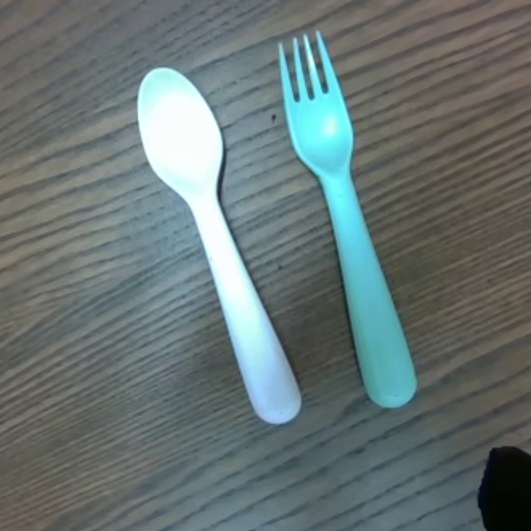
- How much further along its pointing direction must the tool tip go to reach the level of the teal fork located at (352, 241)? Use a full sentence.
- Measured along the approach axis, the fingertips are short of the teal fork located at (352, 241) by 13.6 cm.
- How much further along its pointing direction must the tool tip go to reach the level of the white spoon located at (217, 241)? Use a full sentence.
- Measured along the approach axis, the fingertips are short of the white spoon located at (217, 241) by 13.9 cm.
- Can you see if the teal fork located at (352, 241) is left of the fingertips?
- No
